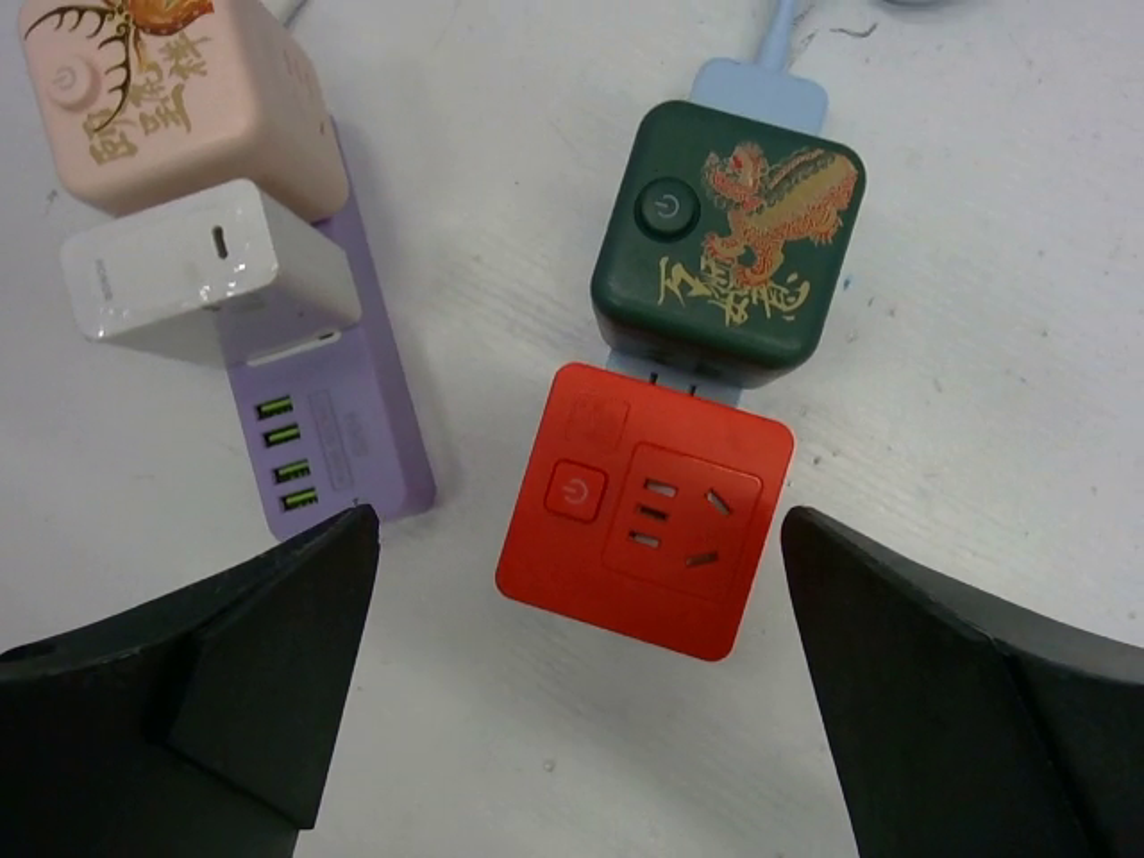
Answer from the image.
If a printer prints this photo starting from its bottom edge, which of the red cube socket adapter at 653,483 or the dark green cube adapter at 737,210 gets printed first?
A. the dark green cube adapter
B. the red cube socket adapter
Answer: B.
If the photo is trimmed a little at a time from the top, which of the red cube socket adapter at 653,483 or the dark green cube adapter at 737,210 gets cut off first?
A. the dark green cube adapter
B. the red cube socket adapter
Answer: A.
